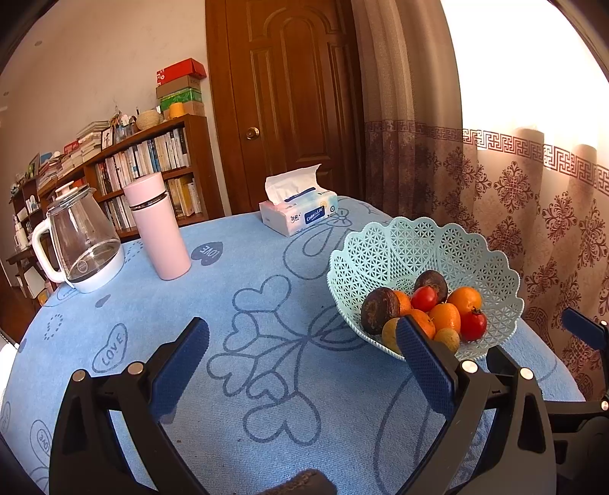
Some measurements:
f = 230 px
Question: Check which of point 277,106 and point 299,236 is farther from the camera.
A. point 299,236 B. point 277,106
Answer: B.

Question: Tell me the distance from the camera to point 375,68.
A. 1078 mm B. 698 mm
Answer: B.

Question: depth check: point 451,368 vs point 273,98, which is farther
A. point 451,368 B. point 273,98
Answer: B.

Question: Where along the depth axis is point 157,174, counting from the camera?
A. 150 mm B. 84 mm C. 479 mm D. 268 mm
Answer: D.

